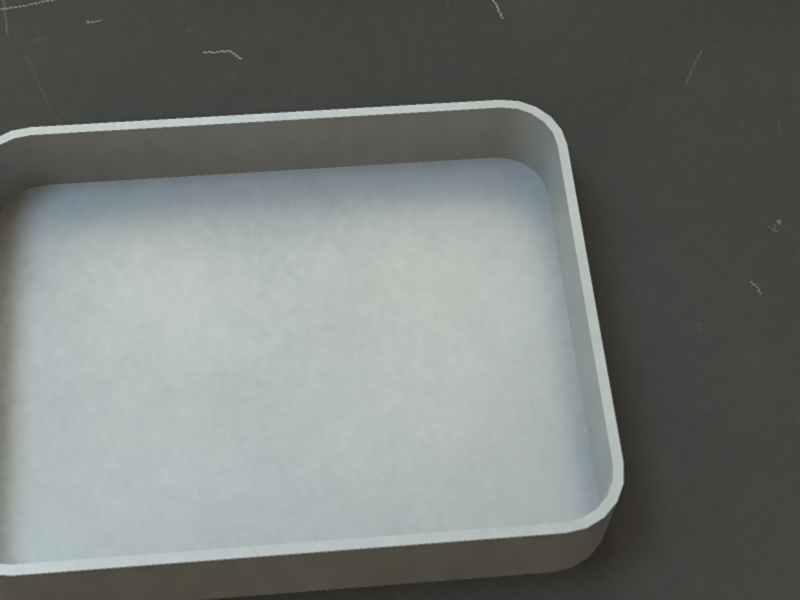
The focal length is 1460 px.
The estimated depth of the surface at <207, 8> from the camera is 14.8 inches.
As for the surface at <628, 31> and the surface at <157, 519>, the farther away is the surface at <628, 31>.
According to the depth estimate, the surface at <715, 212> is 13.8 inches from the camera.
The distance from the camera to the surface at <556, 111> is 14.3 inches.
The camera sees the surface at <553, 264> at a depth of 13.3 inches.
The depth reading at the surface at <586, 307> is 12.2 inches.
